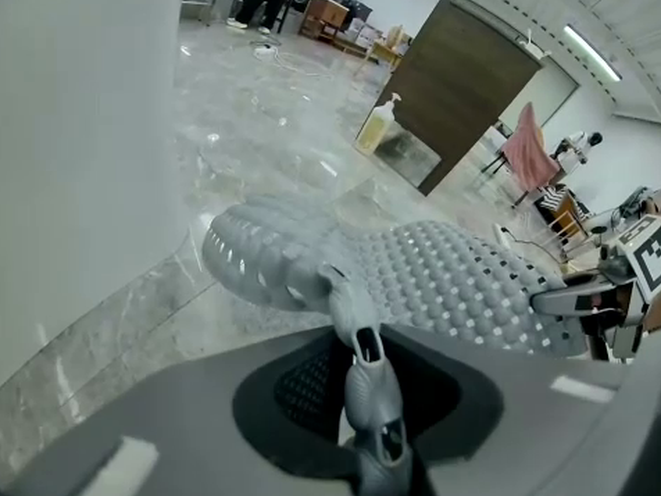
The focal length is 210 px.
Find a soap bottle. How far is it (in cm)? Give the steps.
Location: (382, 118)
Opposite edges: (359, 151), (397, 94)
Span in the image = √((397 - 359)² + (151 - 94)²) = 69 px
Real span ≈ 30.3 cm
Depth = focal length · real span / span in the image = 210 · 30.3 / 69 = 92.2 cm
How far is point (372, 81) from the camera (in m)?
2.40
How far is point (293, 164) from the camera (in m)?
0.70
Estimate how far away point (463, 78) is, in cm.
67.9
